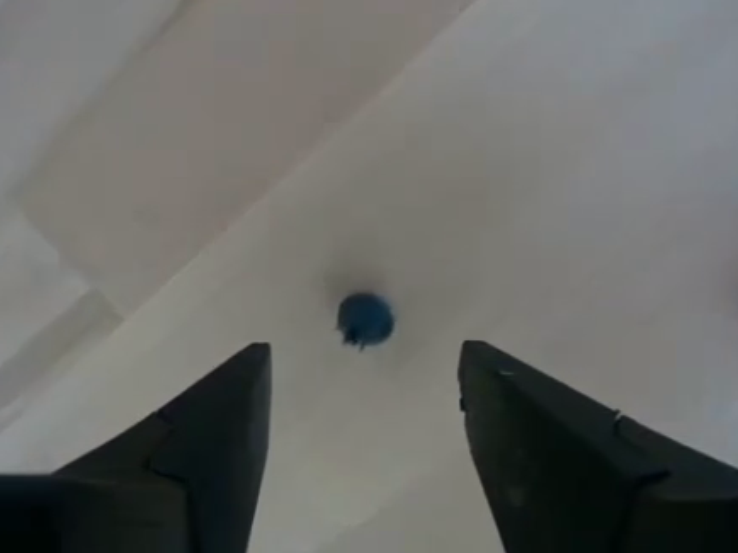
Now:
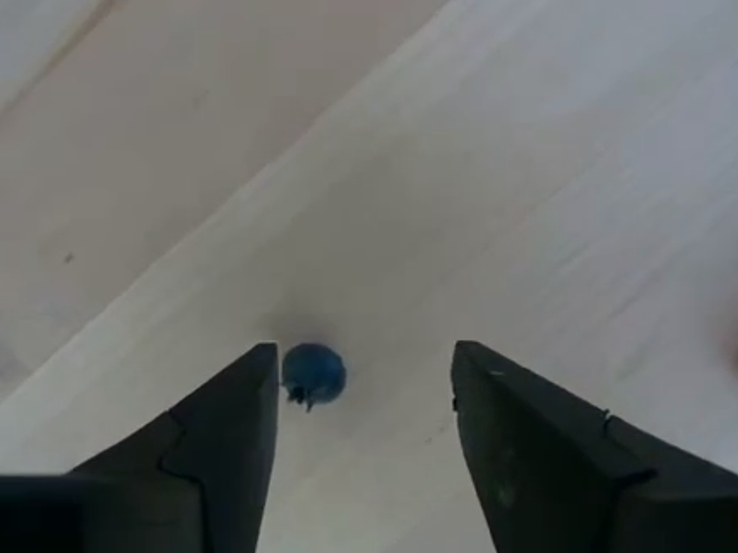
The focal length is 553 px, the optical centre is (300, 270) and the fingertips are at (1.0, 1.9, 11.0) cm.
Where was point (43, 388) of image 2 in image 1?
[133, 333]
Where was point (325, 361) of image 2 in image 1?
[375, 308]
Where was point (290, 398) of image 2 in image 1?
[344, 341]
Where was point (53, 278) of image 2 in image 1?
[141, 237]
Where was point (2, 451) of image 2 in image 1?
[99, 387]
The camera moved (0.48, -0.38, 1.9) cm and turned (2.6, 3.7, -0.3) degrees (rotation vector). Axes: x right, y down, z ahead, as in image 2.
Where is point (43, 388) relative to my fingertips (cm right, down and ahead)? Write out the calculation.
Same point in image 1: (133, 333)
Lens distortion: small
Corrected for the turn = (133, 333) rotated by (-2.6, -3.7, 0.3) degrees = (92, 359)
Parallax in x = 92 - 43 = 49 px
Pixels from centre = 92 - 300 = -208 px
Depth = (focal length * move right - pixels from centre * move ahead) / parallax = (553 * 0.48 - (-208) * 1.9) / 49 = (265.44 - (-395.2)) / 49 = 660.64 / 49 = 13.5 cm
Right of the camera = (x - centre x) * depth / focal length = (43 - 300) * 13.5 / 553 = -6.3 cm
Down from the camera = (y - centre y) * depth / focal length = (388 - 270) * 13.5 / 553 = 2.9 cm
From the fingertips = (right, down, depth) - fingertips = (-6.3, 2.9, 13.5) - (1.0, 1.9, 11.0) = (-7.3, 1.0, 2.5) cm
Would closing now pinch that exact spot? no
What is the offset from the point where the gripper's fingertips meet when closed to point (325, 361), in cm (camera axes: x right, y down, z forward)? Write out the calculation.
Same point in image 1: (375, 308)
Lens distortion: small
Corrected for the turn = (375, 308) rotated by (-2.6, -3.7, 0.3) degrees = (339, 333)
Parallax in y = 333 - 361 = -28 px
Pixels from centre = 333 - 270 = 63 px
Depth = (focal length * move down - pixels from centre * move ahead) / parallax = (553 * (-0.38) - 63 * 1.9) / (-28) = (-210.14 - 119.7) / (-28) = -329.84 / (-28) = 11.8 cm
Right of the camera = (x - centre x) * depth / focal length = (325 - 300) * 11.8 / 553 = 0.5 cm
Down from the camera = (y - centre y) * depth / focal length = (361 - 270) * 11.8 / 553 = 1.9 cm
From the fingertips = (right, down, depth) - fingertips = (0.5, 1.9, 11.8) - (1.0, 1.9, 11.0) = (-0.5, 0.0, 0.8) cm
Would closing now pinch that exact spot? maybe
